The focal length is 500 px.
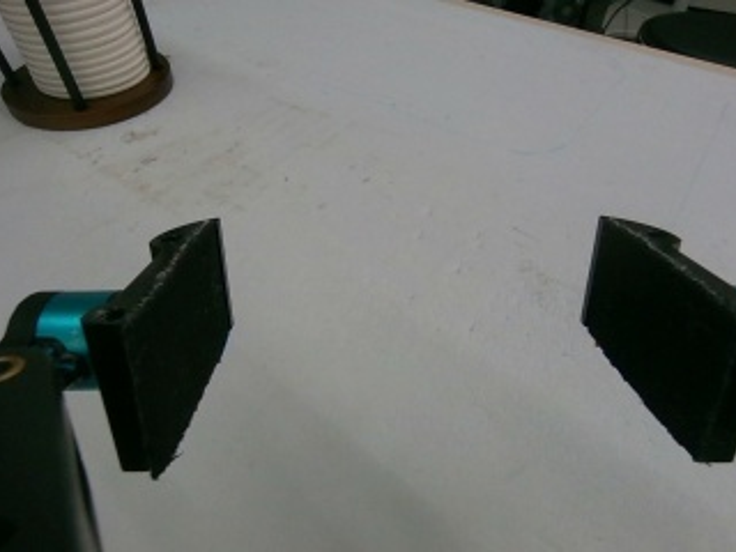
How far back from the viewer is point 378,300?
217 millimetres

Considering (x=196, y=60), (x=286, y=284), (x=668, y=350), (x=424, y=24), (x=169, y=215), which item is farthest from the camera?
(x=424, y=24)

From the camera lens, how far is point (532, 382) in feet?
0.622

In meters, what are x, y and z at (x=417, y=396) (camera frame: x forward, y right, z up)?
(0.185, 0.018, -0.045)

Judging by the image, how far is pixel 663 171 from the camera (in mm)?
287

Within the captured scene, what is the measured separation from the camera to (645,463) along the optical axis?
6.63 inches

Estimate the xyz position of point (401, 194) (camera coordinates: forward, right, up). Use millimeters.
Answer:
(269, 18, 44)

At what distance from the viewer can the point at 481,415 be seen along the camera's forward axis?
0.590 ft

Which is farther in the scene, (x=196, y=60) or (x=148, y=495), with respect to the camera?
(x=196, y=60)

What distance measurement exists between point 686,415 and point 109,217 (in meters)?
0.257

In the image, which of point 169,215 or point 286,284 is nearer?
point 286,284

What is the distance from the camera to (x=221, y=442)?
0.172 metres

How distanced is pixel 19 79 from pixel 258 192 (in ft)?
0.666

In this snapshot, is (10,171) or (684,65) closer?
(10,171)

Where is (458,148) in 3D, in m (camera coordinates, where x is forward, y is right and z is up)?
(0.301, 0.055, 0.077)

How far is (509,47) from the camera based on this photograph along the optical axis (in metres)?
0.405

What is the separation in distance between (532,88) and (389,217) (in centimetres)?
18.0

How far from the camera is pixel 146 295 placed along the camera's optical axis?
7.7 cm

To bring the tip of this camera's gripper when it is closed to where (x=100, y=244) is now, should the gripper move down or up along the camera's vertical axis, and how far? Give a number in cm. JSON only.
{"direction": "up", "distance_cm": 2.1}

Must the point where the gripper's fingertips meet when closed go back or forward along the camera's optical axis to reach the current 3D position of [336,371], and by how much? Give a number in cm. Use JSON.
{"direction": "forward", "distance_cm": 8.0}

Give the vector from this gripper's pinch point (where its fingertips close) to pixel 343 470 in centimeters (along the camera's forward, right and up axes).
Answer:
(5.3, -1.7, -5.8)

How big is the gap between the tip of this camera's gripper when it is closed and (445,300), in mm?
108

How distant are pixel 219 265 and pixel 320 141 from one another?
0.211 m

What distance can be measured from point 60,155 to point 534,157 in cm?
28.0

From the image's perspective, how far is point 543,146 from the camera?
0.305 m

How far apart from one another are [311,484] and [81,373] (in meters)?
0.103

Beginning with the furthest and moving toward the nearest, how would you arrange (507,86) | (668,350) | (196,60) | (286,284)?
(196,60)
(507,86)
(286,284)
(668,350)
